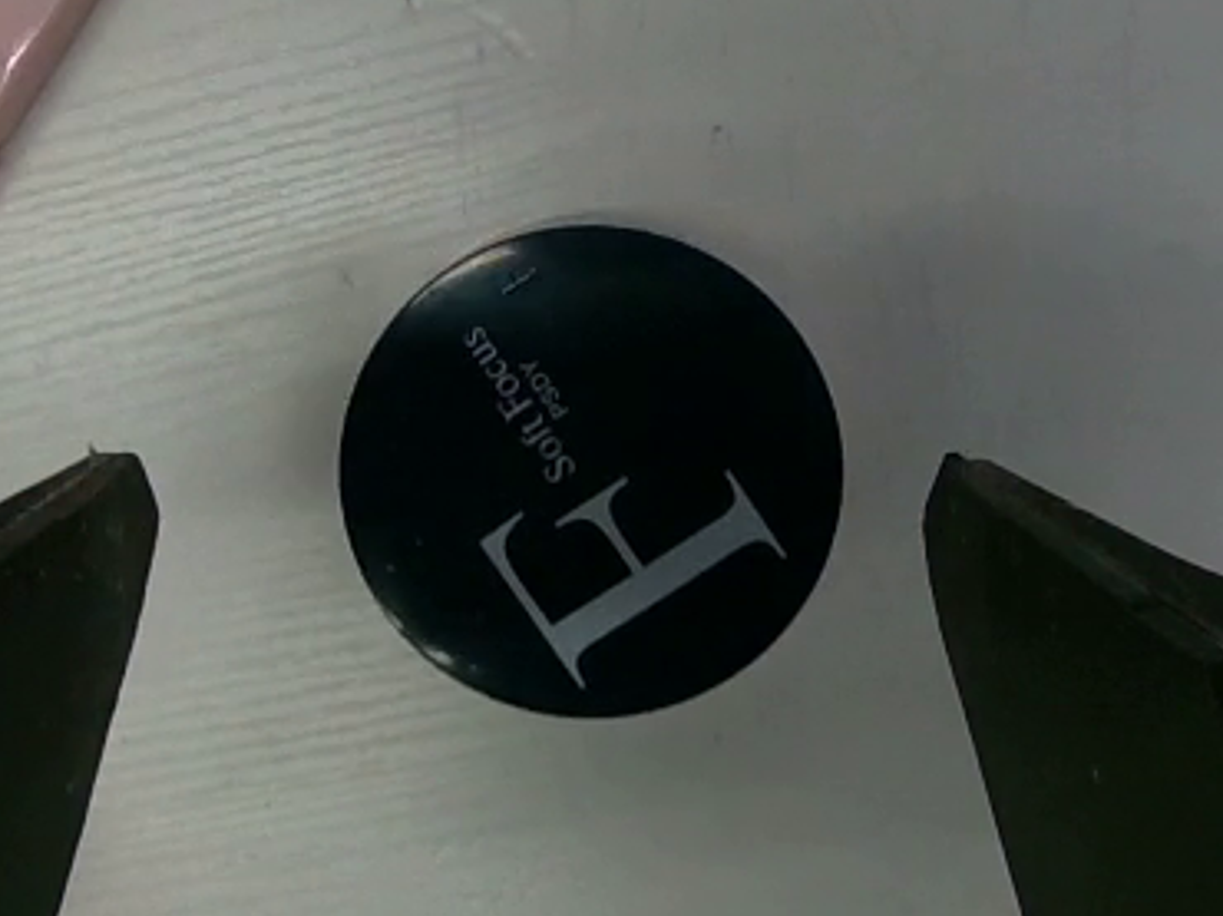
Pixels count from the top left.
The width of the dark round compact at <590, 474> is 6.2 centimetres.
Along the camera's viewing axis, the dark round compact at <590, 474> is 16.2 centimetres out.
